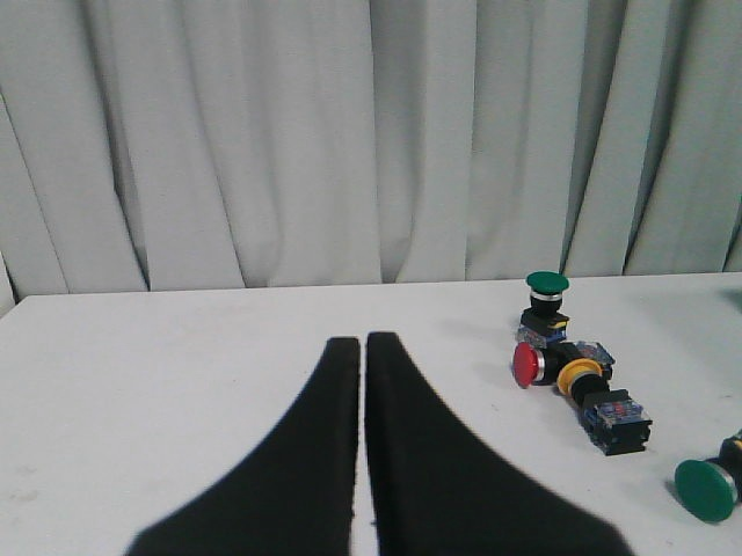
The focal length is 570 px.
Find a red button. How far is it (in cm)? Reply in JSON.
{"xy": [524, 358], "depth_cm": 50.3}
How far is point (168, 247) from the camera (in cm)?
67.7
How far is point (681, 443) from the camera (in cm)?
44.4
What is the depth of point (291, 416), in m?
0.089
